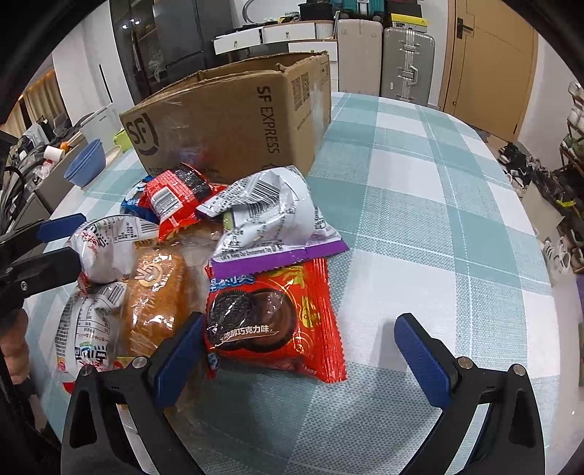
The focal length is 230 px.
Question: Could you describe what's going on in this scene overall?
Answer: A robot's gripper with dark blue-black fingers is reaching over a table covered with a pale checked cloth. A pile of shiny snack packets sits on the left in front of an open cardboard box. Behind the table is a lived-in room with luggage, a wooden door and shoes along the right side.

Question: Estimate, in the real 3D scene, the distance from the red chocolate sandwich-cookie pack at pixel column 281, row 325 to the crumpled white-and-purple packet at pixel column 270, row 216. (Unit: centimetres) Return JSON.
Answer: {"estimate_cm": 5}

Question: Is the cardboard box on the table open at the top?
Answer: Yes, the top of the cardboard box is open.

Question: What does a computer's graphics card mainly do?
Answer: It mainly produces the images that are shown on the screen.

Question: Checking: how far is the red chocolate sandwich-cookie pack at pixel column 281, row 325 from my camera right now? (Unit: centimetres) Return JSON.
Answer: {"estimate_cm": 9}

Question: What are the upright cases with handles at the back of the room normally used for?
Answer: Suitcases like those are normally used for carrying clothes and belongings on a trip.

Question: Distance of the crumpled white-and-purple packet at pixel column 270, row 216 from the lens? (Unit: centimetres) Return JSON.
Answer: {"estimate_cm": 11}

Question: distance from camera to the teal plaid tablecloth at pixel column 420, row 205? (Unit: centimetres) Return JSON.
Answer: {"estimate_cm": 17}

